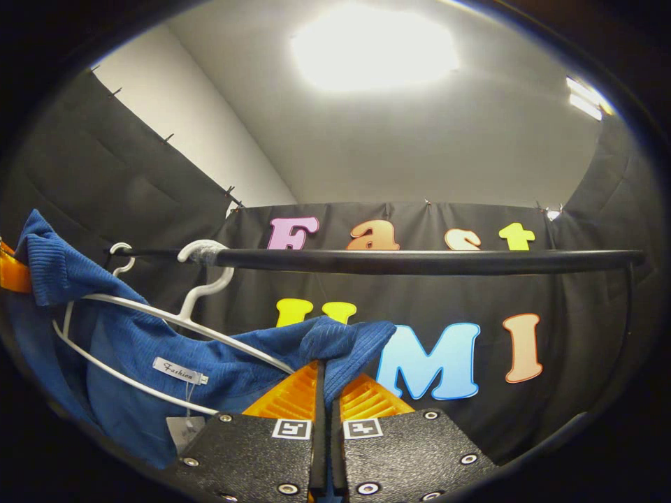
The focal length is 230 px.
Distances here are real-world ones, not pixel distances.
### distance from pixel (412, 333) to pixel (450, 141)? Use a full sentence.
Taking depth into account, pixel (412, 333) and pixel (450, 141) are 196.9 centimetres apart.

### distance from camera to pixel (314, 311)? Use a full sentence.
Judging by eye, pixel (314, 311) is 77.7 centimetres from the camera.

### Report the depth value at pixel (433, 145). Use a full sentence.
Pixel (433, 145) sits 176.2 centimetres from the camera.

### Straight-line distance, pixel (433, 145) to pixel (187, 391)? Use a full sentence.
Measured in 3D, the distance from pixel (433, 145) to pixel (187, 391) is 233.3 centimetres.

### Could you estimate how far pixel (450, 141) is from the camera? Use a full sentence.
Judging by eye, pixel (450, 141) is 165.3 centimetres from the camera.

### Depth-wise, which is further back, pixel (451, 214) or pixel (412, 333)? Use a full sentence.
In this photo, of pixel (451, 214) and pixel (412, 333), the more distant one is pixel (451, 214).

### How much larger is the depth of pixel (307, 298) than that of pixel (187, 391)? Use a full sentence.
The additional distance from the camera to pixel (307, 298), beyond pixel (187, 391), is 69.6 centimetres.

